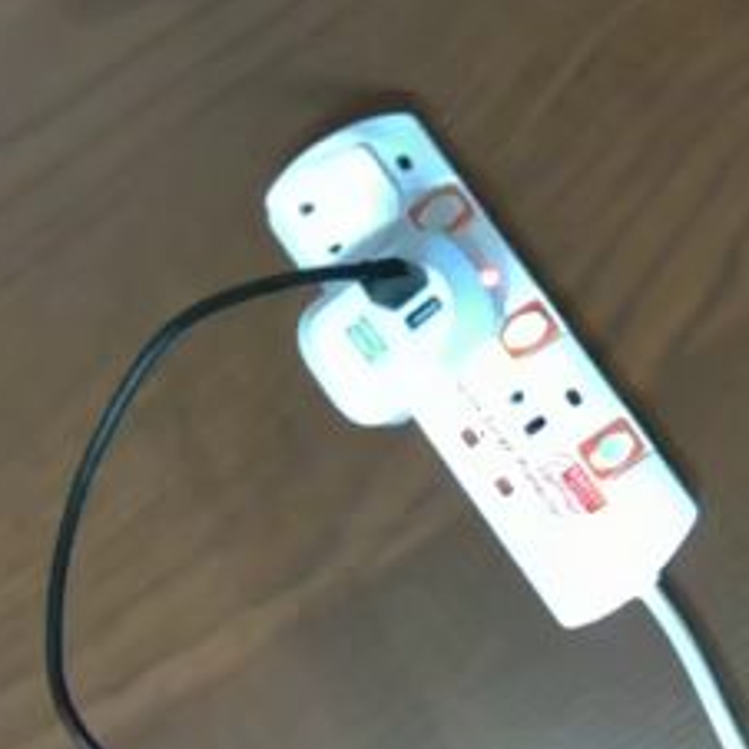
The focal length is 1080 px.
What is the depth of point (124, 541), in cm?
45.3
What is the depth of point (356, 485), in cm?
43.2
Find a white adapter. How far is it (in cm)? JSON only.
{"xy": [449, 349], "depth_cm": 36.9}
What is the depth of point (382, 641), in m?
0.433
